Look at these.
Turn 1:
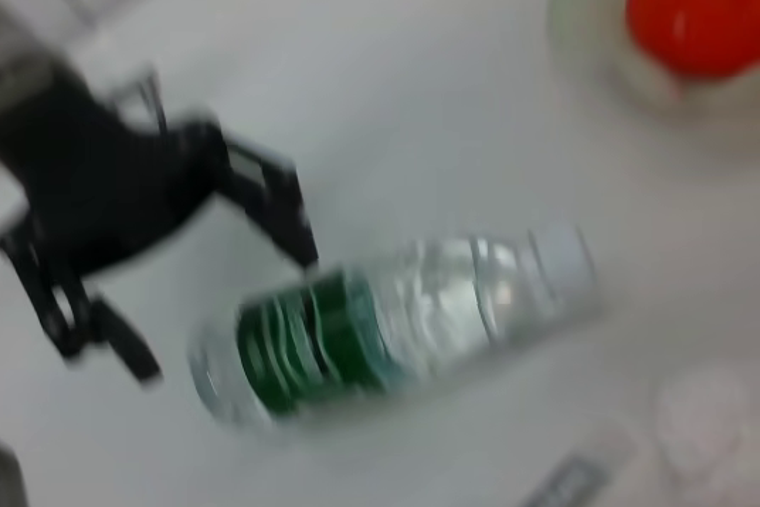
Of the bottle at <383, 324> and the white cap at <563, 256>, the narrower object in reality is the white cap.
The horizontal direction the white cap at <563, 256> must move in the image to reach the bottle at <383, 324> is left.
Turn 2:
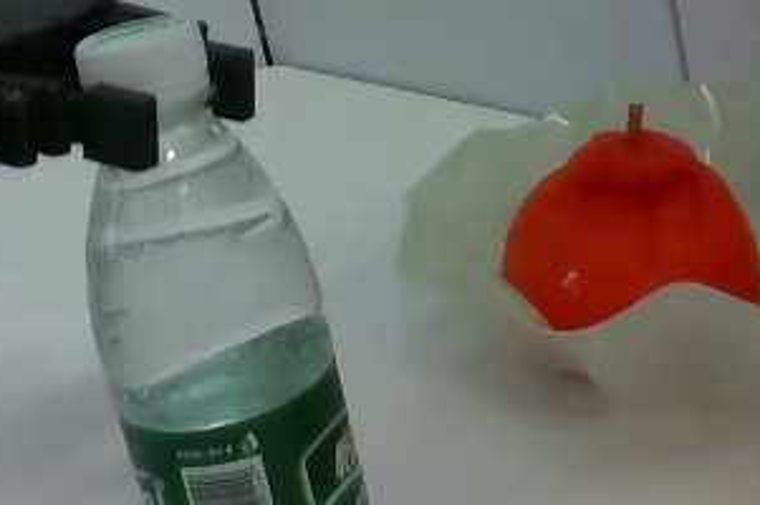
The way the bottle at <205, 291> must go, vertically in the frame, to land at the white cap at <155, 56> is up.
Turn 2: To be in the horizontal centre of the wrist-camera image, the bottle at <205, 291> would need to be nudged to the right.
